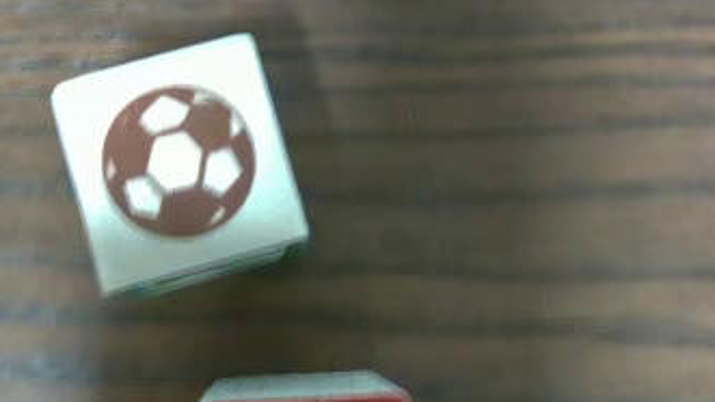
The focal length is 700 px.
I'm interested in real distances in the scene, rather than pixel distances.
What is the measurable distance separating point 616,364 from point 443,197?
4.3 cm

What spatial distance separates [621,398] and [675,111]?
5.4 centimetres

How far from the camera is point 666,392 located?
130 millimetres

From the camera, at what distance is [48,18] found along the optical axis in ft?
0.415

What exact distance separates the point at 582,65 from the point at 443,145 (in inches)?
1.19

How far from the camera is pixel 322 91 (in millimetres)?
131

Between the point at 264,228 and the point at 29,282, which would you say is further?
the point at 29,282

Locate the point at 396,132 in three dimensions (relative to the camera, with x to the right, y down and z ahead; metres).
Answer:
(0.007, -0.012, 0.131)

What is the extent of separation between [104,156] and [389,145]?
0.055 m

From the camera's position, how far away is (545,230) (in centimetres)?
13.2

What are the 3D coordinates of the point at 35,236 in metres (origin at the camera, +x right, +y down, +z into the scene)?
(-0.058, 0.006, 0.120)

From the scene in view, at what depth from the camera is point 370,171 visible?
130 millimetres

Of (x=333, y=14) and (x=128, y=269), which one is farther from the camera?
(x=333, y=14)

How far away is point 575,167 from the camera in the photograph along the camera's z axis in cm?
13.5

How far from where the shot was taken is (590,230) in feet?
0.437

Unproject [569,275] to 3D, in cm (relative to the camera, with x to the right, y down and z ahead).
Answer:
(3.8, 1.4, 13.1)

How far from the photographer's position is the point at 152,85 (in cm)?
9.6

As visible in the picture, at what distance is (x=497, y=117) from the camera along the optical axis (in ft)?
0.441

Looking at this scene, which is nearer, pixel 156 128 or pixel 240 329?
pixel 156 128

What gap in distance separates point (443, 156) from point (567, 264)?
0.029 metres
